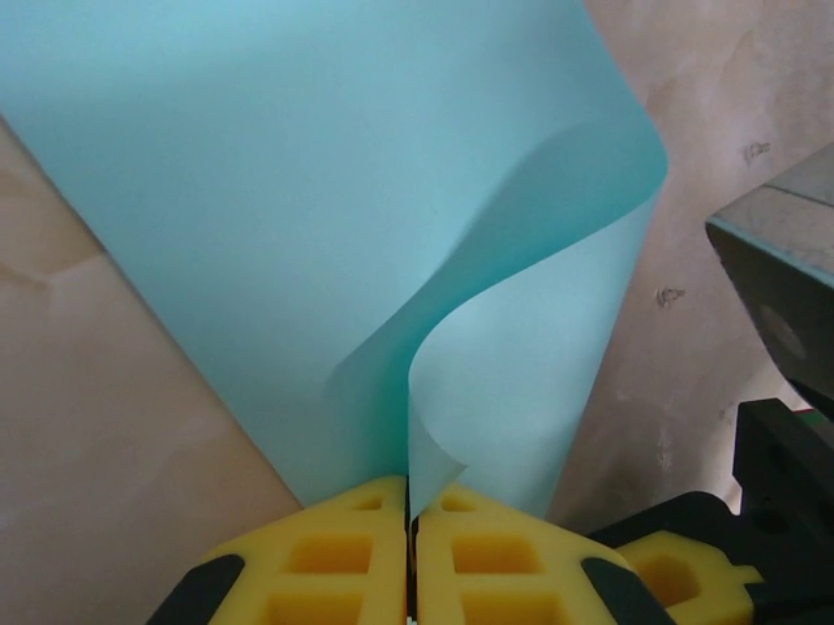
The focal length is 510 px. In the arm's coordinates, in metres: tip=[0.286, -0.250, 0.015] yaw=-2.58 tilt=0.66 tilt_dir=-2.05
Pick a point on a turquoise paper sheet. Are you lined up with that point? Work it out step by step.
Turquoise paper sheet: at (374, 205)
Where the gripper would land, going straight down: (406, 498)
Offset right in the image ≈ -0.008 m
Offset up in the image ≈ 0.053 m
Image right, in the arm's axes = (cos(yaw), sin(yaw)) = (cos(-2.58), sin(-2.58)) = (-0.846, -0.533)
Image up, in the arm's axes = (-sin(yaw), cos(yaw)) = (0.533, -0.846)
Move = offset right × image right + offset up × image up = -0.008 × (-0.846, -0.533) + 0.053 × (0.533, -0.846) = (0.035, -0.041) m
New position = tip + move = (0.286, -0.250) + (0.035, -0.041) = (0.321, -0.291) m
Distance to move = √(0.035² + (-0.041)²) = 0.054 m
Lined up (within 0.02 m)? 0.054 ≥ 0.02, so no
